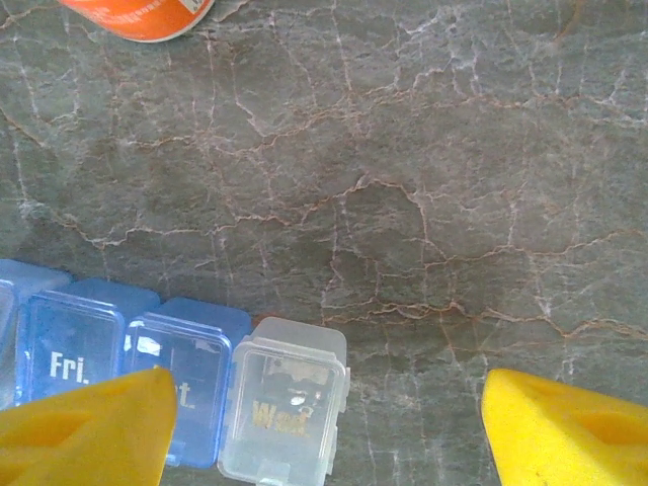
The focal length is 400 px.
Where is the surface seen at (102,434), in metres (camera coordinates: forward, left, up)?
(0.065, 0.037, -0.032)

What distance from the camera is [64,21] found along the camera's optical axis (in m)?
0.112

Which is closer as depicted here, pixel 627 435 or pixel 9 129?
pixel 627 435

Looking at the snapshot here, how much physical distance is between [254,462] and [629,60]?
0.142m

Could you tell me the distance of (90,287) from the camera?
113 millimetres

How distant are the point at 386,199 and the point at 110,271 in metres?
0.087

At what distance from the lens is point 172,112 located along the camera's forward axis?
0.113 m

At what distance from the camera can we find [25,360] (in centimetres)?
10.4

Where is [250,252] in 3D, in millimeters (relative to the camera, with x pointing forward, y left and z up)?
(117, 23, -4)

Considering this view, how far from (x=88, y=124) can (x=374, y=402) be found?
0.393 ft

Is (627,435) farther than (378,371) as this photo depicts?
No

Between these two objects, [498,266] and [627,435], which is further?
[498,266]

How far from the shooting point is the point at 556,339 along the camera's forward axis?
0.370 feet

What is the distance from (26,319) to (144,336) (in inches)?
1.27

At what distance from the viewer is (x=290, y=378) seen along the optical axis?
0.100 m

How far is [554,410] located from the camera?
70 mm

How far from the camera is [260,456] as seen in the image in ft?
0.339
